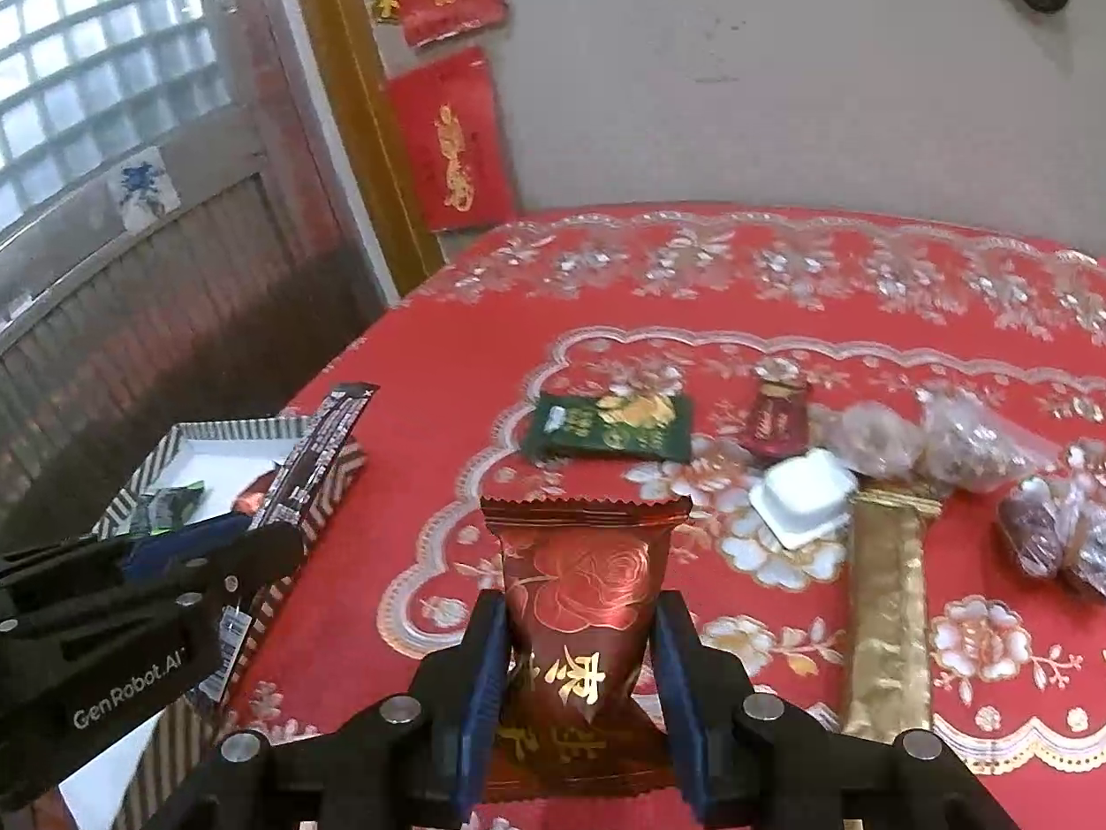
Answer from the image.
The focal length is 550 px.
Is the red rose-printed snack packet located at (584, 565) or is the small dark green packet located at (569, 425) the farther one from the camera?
small dark green packet
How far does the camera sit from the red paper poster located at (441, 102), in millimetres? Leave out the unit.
623
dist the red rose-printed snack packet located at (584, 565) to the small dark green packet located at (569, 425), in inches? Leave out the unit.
8.2
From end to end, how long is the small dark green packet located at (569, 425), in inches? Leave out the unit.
3.8
